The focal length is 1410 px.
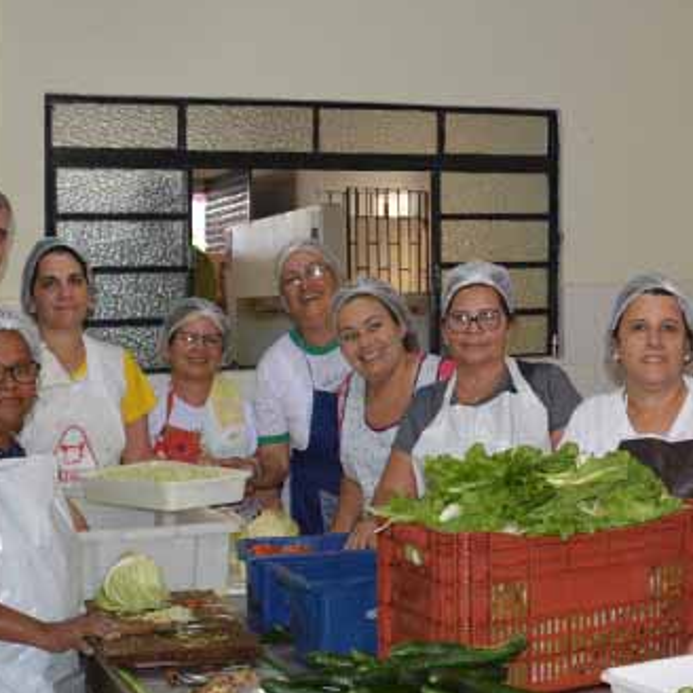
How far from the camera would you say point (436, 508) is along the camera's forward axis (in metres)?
2.87

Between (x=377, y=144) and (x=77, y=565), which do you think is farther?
(x=377, y=144)

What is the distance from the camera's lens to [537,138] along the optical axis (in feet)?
25.2

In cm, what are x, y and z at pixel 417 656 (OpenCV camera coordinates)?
(13, 58, 259)

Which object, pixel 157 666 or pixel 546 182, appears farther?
pixel 546 182

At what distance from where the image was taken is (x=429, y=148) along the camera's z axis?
7.50 meters

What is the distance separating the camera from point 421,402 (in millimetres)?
4172

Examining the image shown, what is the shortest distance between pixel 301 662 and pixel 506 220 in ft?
15.6

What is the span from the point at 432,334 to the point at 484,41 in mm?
1580

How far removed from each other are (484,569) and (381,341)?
188 centimetres

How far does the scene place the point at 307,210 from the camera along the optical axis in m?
7.27

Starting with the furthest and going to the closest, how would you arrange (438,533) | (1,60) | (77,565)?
(1,60) > (77,565) > (438,533)

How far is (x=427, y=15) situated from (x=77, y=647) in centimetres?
484

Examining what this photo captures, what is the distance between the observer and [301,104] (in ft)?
23.8

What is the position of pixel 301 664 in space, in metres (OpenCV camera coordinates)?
(-0.10, 0.73, 3.19)

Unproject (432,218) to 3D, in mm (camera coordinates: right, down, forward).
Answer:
(459, -681, 7538)

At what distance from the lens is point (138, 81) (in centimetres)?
696

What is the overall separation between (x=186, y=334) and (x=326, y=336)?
0.59 metres

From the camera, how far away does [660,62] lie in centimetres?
789

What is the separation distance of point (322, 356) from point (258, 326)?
76.5 inches

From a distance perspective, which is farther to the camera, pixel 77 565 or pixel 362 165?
pixel 362 165

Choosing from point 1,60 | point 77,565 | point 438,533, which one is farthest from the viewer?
point 1,60

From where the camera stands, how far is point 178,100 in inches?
277
